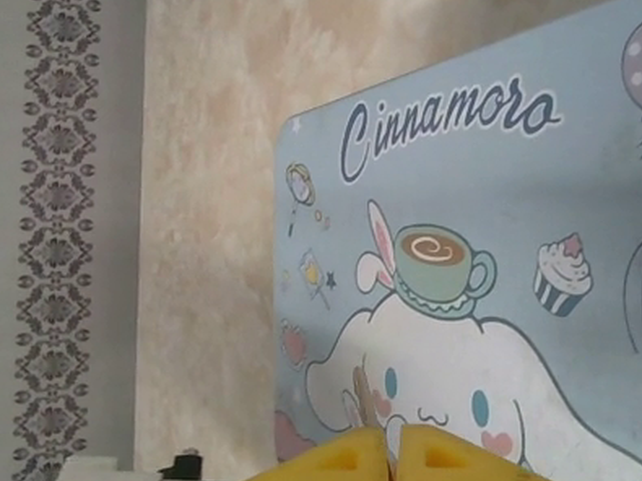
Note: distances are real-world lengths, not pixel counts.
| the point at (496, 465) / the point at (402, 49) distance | 0.247 meters |
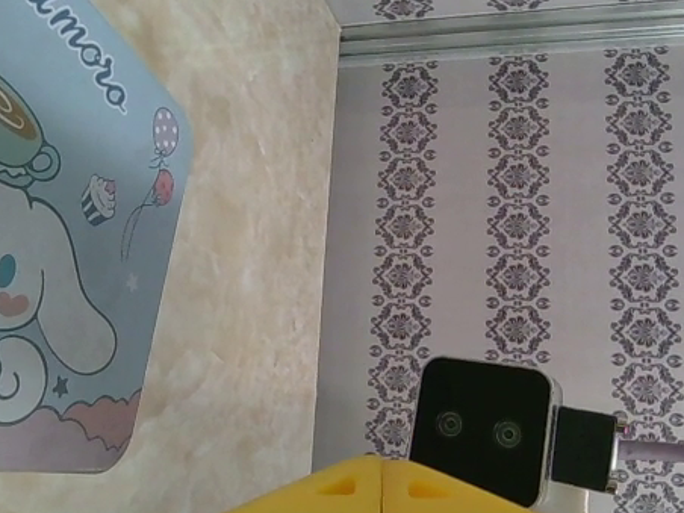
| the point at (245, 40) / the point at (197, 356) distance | 0.237 meters |
